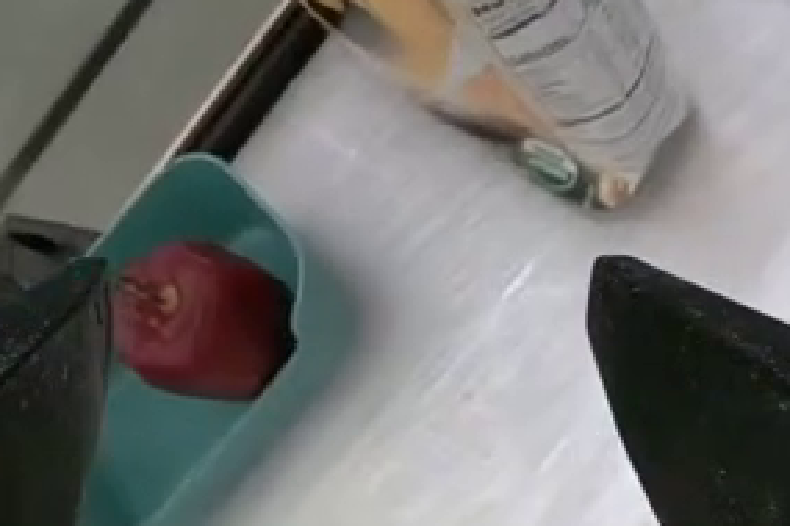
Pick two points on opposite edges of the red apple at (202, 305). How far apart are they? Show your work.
Real size ~ 5.8 cm
Endpoints: (202, 242), (202, 397)
Size in the image = 397 - 242 = 155 px
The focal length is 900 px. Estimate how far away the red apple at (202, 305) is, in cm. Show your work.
Depth = focal length * real size / size in the image = 900 * 5.8 / 155 = 33.7 cm
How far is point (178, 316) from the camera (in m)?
0.327
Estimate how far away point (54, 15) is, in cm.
207.9
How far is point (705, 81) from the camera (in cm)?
34.4
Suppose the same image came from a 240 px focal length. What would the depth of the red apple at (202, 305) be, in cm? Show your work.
Depth = focal length * real size / size in the image = 240 * 5.8 / 155 = 9.0 cm
